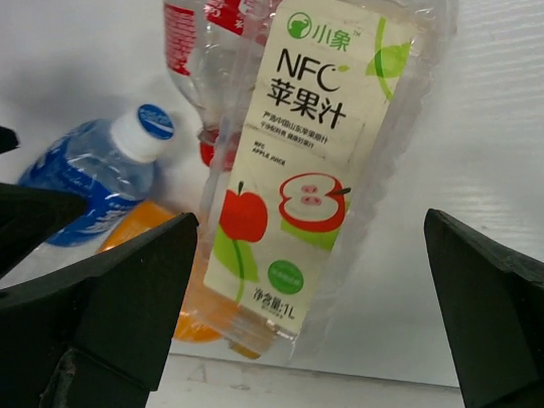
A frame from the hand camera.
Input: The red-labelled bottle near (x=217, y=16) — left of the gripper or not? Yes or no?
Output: yes
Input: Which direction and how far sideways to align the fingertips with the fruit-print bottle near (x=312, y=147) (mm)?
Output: right: 1mm
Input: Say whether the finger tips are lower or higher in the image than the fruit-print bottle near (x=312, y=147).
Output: lower
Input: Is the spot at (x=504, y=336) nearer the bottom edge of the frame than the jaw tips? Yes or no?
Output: yes
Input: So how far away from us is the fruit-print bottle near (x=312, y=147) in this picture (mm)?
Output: 152mm
